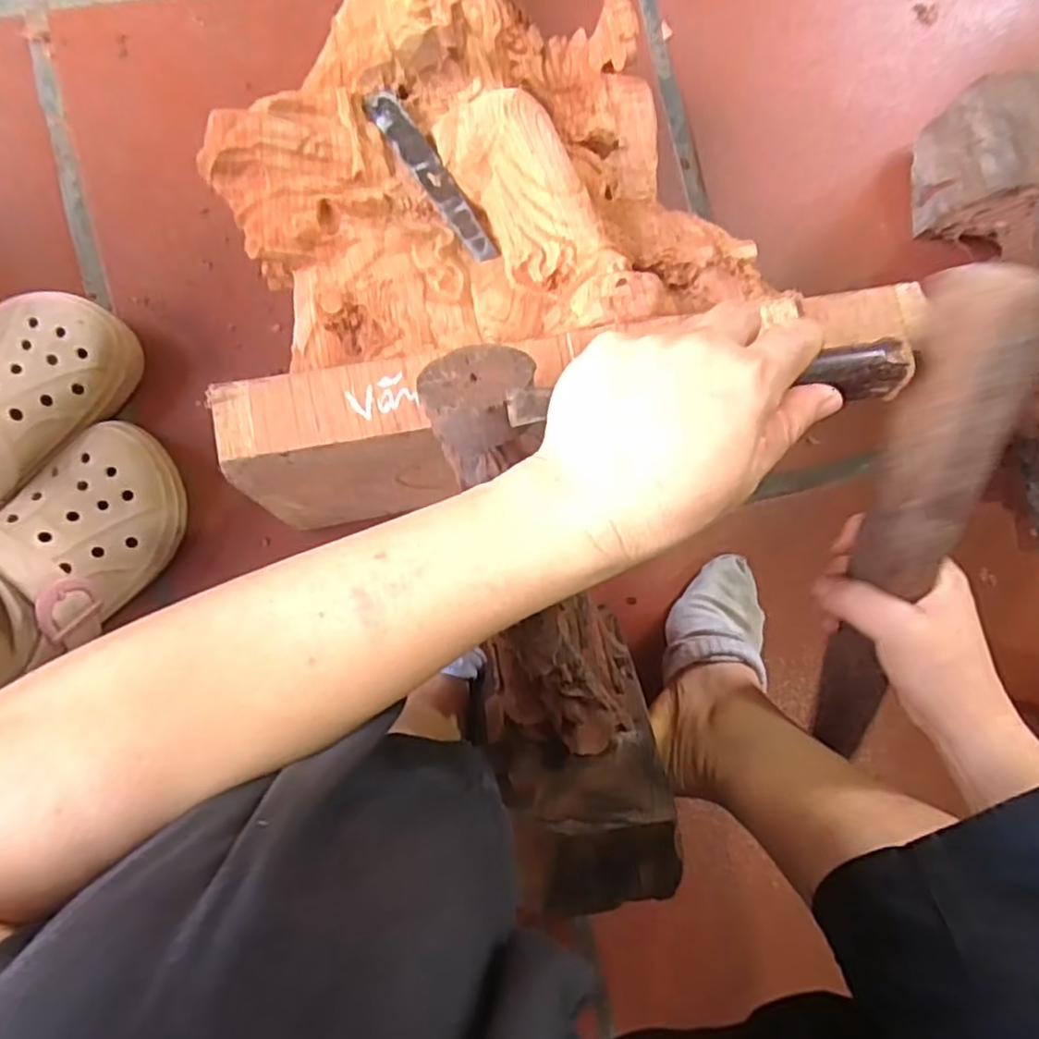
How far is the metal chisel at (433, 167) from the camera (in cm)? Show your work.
Edge pixels: (371, 93), (495, 258)
True size ≈ 13.1 cm
Apparent size = √((495 − 371)² + (258 − 93)²) = 206 px
Focal length ≈ 670 px
Depth = focal length × true size ÷ apparent size = 670 × 13.1 ÷ 206 = 42.6 cm
